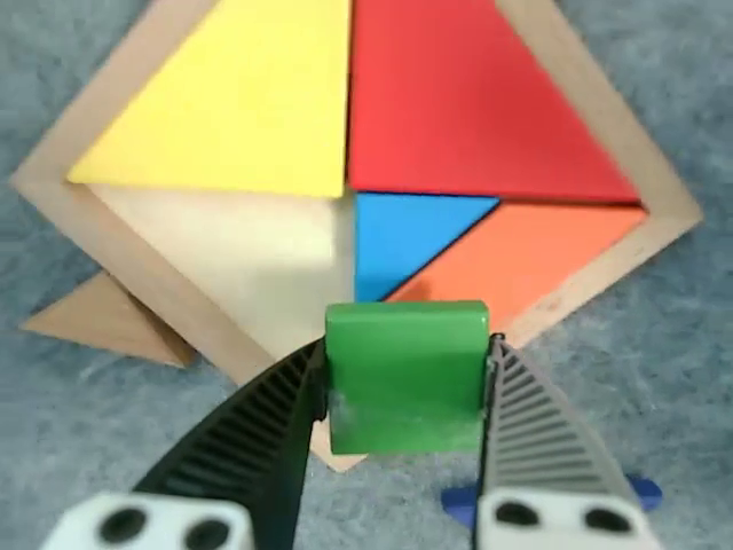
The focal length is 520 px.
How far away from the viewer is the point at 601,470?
3.17 inches

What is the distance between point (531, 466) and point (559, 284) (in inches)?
2.36

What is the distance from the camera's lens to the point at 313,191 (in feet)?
0.413

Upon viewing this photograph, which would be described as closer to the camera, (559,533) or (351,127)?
(559,533)

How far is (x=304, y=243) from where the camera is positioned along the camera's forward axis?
13.9cm

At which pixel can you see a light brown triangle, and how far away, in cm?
[110, 320], 14.5 cm

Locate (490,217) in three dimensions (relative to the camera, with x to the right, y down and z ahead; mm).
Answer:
(30, -14, 125)

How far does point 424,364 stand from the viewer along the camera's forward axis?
0.385ft

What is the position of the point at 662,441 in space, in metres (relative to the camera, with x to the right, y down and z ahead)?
(0.089, 0.050, 0.155)

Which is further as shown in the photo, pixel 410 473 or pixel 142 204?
pixel 410 473

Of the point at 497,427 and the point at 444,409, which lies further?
the point at 444,409

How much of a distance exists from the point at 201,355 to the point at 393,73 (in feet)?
0.323

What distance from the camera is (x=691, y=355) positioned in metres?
0.144

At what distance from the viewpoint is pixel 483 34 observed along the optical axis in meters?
0.111

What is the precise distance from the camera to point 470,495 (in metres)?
0.164

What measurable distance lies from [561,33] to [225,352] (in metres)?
0.115

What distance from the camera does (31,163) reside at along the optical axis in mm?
130

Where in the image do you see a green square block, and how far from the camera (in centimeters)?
(404, 385), 11.9 centimeters

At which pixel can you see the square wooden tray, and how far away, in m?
(104, 104), 0.123 m
